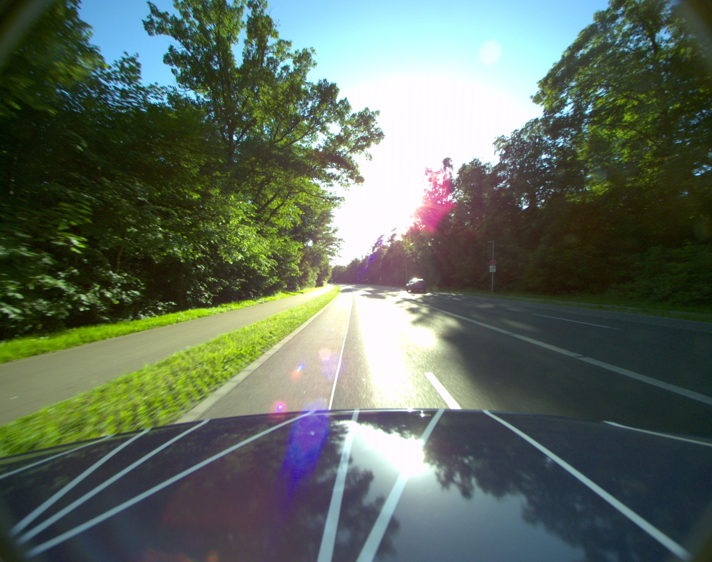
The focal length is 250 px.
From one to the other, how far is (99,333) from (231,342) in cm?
441

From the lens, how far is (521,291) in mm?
22883

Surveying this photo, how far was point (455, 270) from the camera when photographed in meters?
40.2

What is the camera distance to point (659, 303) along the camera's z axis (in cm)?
1250

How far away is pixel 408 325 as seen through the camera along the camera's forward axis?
903 cm

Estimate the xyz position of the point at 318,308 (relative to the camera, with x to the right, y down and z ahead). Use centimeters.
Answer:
(-249, 156, 1604)

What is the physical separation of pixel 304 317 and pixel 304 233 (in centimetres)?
4589

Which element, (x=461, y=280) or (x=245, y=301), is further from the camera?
(x=461, y=280)

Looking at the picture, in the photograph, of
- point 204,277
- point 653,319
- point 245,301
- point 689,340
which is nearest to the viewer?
point 689,340

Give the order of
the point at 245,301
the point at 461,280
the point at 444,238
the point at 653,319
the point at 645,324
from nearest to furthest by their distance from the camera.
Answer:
the point at 645,324 < the point at 653,319 < the point at 245,301 < the point at 461,280 < the point at 444,238

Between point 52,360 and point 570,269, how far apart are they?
26.2 meters

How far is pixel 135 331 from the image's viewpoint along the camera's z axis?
819cm

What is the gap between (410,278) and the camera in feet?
207

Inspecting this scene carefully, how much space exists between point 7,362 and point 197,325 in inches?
194

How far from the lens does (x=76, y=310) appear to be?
319 inches

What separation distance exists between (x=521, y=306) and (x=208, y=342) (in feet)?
47.8

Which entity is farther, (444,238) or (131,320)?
(444,238)

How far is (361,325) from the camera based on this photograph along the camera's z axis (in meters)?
9.30

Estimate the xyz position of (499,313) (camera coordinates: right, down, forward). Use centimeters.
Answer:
(644, 134, 1132)

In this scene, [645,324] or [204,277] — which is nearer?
[645,324]

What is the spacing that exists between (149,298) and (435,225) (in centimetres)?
4585

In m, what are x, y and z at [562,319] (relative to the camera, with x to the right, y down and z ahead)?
(7.62, 1.31, 9.30)

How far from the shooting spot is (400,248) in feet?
262
